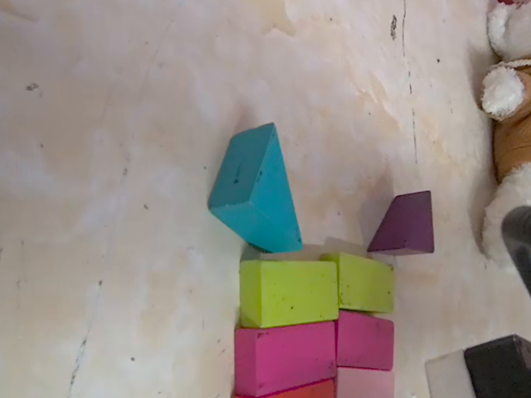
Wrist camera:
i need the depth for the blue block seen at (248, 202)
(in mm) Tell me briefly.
The blue block seen at (248, 202) appears at a camera distance of 216 millimetres.
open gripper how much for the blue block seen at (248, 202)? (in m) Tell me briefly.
The estimated width of the blue block seen at (248, 202) is 0.038 metres.
